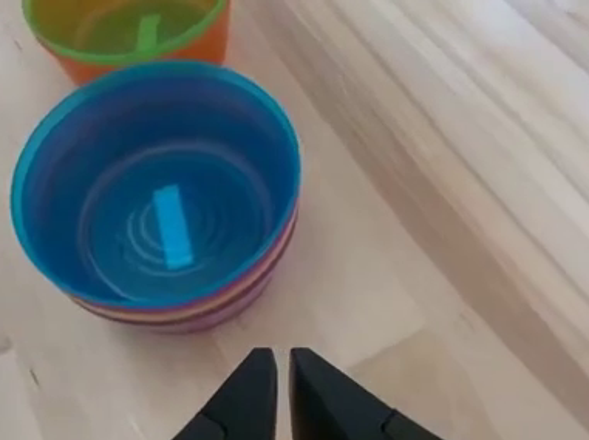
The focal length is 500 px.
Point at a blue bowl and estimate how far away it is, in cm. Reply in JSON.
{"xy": [156, 187], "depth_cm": 24.7}
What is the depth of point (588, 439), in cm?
21.0
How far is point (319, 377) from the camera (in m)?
0.089
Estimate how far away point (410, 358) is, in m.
0.229
